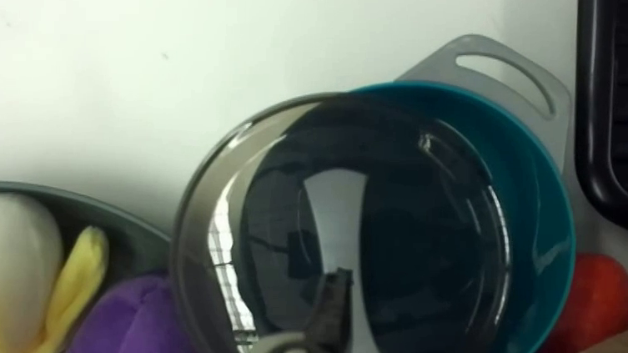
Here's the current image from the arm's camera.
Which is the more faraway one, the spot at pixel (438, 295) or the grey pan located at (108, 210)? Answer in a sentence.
Of the spot at pixel (438, 295) and the grey pan located at (108, 210), the one farther from the camera is the grey pan located at (108, 210).

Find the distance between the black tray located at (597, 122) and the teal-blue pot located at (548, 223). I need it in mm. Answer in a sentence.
Measured in 3D, the distance from the black tray located at (597, 122) to the teal-blue pot located at (548, 223) is 66 millimetres.

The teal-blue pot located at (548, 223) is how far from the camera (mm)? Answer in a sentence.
The range from the camera to the teal-blue pot located at (548, 223) is 203 millimetres.

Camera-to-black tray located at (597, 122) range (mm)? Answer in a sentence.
Along the camera's viewing axis, the black tray located at (597, 122) is 243 millimetres out.

